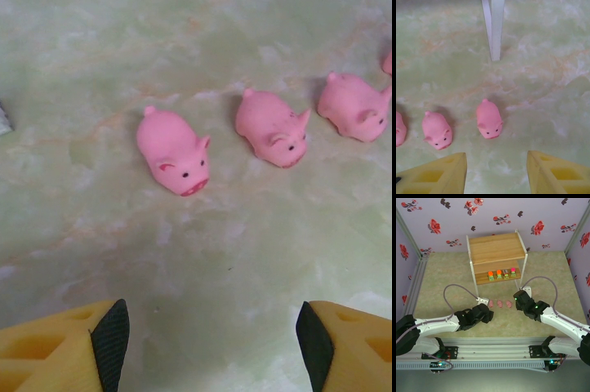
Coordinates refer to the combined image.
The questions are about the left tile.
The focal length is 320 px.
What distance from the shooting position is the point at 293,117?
0.580 feet

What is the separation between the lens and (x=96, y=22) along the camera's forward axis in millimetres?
214

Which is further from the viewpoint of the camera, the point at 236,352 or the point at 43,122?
the point at 43,122

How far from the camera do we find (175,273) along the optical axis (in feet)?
0.551

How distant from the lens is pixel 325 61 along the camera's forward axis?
0.225 meters

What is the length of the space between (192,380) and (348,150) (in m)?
0.162

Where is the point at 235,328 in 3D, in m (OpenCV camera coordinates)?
(0.020, 0.068, 0.162)

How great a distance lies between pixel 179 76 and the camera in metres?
0.207

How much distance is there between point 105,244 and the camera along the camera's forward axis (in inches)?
6.67

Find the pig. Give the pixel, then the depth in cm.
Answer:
[172, 151], 16.2 cm

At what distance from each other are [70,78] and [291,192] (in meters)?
0.151

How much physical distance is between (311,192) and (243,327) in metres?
0.087

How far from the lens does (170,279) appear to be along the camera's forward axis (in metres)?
0.167

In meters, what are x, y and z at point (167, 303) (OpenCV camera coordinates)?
(-0.014, 0.054, 0.163)

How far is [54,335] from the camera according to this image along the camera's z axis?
2.83 inches

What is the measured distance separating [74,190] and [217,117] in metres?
0.095

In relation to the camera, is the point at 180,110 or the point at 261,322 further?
the point at 180,110

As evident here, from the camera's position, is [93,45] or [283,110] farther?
[93,45]
